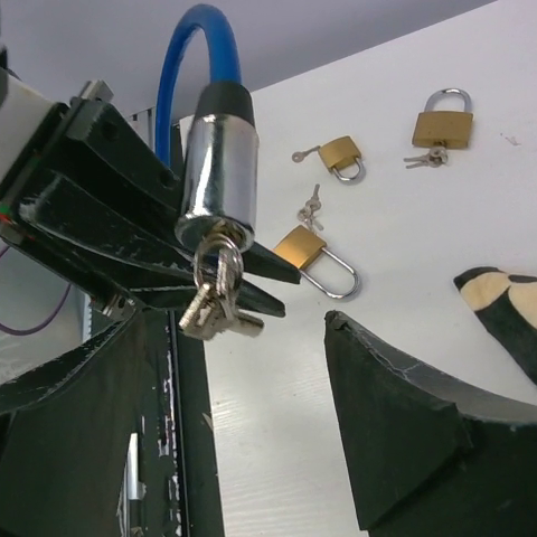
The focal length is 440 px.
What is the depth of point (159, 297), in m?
0.228
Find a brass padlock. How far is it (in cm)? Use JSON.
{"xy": [440, 128], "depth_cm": 56.1}
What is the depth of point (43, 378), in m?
0.088
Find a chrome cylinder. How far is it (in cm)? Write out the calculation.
Position in the image: (222, 153)
Edge pixels: (184, 181), (256, 184)
Apparent span = √((256 − 184)² + (184 − 181)²) = 72 px
Actual span ≈ 2.2 cm
Depth = focal length × actual span / apparent span = 440 × 2.2 / 72 = 13.4 cm
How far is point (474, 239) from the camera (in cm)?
49.3
